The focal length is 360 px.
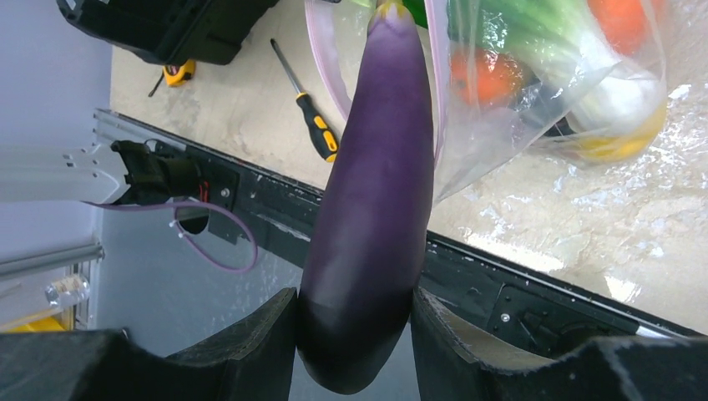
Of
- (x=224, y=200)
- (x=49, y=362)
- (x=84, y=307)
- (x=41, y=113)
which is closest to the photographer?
(x=49, y=362)

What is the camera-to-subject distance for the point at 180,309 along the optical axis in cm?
68.5

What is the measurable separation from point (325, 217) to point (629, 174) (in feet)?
1.136

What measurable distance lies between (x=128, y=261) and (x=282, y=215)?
426 millimetres

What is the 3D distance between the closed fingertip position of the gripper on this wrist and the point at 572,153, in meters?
0.321

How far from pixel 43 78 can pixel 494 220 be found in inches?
30.58

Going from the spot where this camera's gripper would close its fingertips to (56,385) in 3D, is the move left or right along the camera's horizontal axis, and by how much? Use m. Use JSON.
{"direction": "left", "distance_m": 0.024}

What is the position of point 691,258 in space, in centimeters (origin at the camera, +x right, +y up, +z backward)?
(31.1, -5.0, -33.5)

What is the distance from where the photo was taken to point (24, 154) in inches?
15.06

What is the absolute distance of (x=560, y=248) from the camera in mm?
385

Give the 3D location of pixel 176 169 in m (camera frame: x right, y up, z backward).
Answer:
(-0.284, 0.055, -0.558)

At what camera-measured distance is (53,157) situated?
0.407m

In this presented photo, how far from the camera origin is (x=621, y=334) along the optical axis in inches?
14.35

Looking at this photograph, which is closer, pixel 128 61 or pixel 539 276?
pixel 539 276

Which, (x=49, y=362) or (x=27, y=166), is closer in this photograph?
(x=49, y=362)

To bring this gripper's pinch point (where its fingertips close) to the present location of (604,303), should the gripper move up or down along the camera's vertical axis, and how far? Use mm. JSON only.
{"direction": "down", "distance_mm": 66}

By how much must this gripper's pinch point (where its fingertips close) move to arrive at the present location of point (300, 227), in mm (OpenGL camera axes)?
(-86, 3, -385)

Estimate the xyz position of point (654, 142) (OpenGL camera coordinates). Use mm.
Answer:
(277, 59, -336)

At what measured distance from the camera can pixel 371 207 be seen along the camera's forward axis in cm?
13.7

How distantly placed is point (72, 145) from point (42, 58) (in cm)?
16.2

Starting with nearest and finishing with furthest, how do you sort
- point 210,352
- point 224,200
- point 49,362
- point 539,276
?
point 49,362, point 210,352, point 539,276, point 224,200

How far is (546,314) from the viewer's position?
15.46 inches

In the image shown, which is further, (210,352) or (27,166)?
(27,166)

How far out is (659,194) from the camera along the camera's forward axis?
34.0 cm

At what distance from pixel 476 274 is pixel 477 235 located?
46 millimetres

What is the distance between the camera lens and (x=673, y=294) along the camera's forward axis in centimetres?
34.6

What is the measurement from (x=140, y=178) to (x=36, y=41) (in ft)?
1.187
